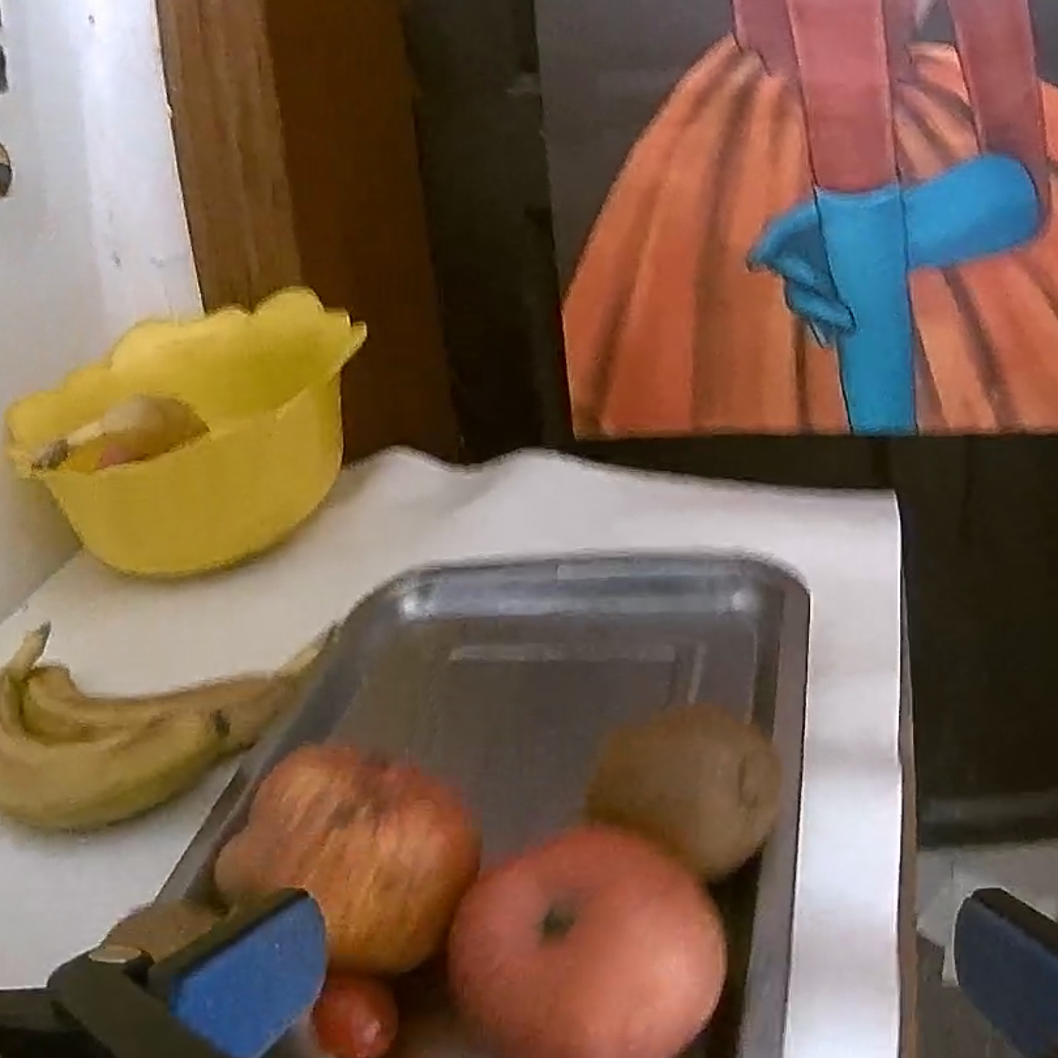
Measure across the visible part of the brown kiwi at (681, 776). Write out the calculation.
Actual size ~ 5.6 cm
Endpoints: (608, 737), (773, 826)
Size in the image = sqrt((773 - 608)**2 + (826 - 737)**2) = 187 px
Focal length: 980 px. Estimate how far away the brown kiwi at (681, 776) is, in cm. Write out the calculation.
Distance from the camera = focal length * actual size / size in the image = 980 * 5.6 / 187 = 29.3 cm
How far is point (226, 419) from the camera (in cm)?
58.1
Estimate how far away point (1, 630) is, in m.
0.476
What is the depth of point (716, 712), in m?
0.293
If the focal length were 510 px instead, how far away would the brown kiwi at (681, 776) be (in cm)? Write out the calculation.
Distance from the camera = focal length * actual size / size in the image = 510 * 5.6 / 187 = 15.3 cm
